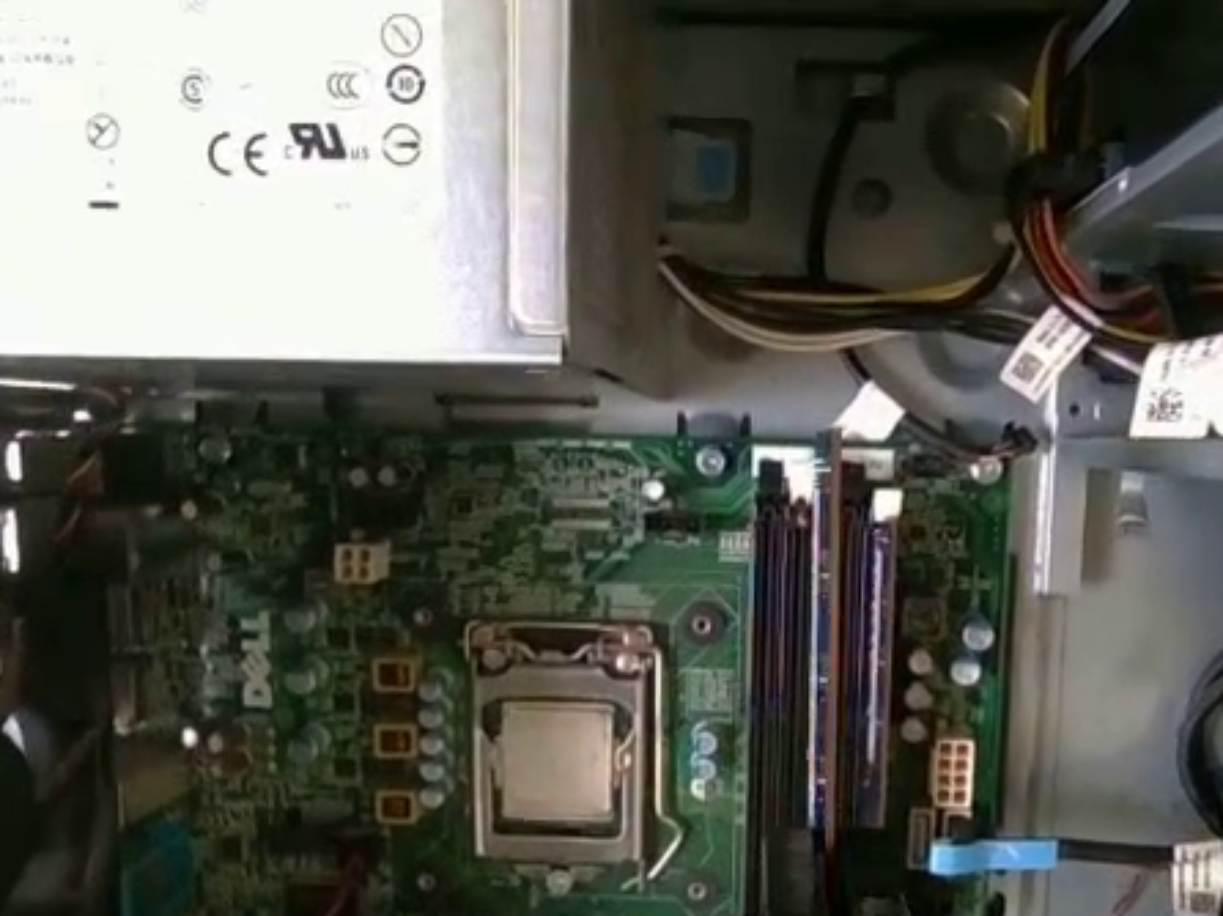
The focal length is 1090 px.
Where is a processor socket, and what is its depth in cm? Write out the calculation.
Pixel: (568, 692)
Opposite edges: (563, 623), (563, 865)
Apparent size = 865 - 623 = 242 px
Real size ~ 6.6 cm
Depth = focal length * real size / apparent size = 1090 * 6.6 / 242 = 29.7 cm
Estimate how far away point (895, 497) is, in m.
0.278
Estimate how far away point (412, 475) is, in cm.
28.6
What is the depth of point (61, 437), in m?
0.246
